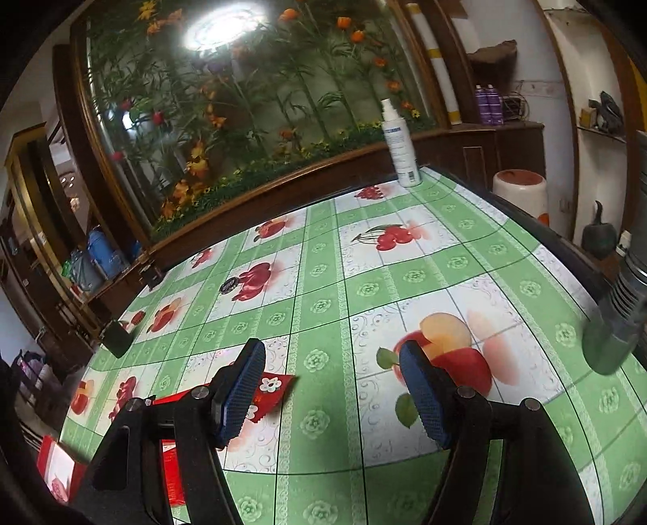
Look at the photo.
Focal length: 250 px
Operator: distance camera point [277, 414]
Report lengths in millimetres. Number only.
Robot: 170
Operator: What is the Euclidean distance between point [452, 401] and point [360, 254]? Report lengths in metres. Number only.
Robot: 0.249
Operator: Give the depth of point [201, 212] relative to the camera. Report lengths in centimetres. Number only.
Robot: 118.8
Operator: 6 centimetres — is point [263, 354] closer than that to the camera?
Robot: nope
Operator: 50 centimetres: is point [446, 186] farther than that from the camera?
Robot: nope
